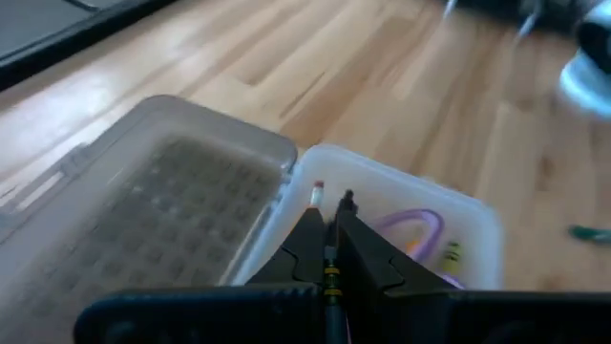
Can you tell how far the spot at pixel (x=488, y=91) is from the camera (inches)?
13.7 in.
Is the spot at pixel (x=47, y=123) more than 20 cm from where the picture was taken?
Yes.
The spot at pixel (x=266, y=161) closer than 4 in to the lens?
No.
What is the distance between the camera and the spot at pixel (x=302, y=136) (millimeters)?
283 mm.
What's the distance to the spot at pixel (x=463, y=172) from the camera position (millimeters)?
269 mm.
